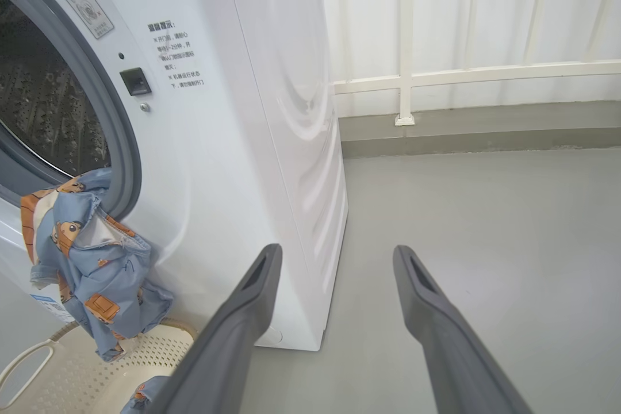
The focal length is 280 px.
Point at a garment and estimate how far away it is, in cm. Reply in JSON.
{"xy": [88, 253], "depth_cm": 30.5}
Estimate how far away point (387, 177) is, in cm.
80.6
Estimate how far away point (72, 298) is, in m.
0.331
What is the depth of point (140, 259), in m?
0.331
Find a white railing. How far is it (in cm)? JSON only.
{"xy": [530, 69], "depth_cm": 78.7}
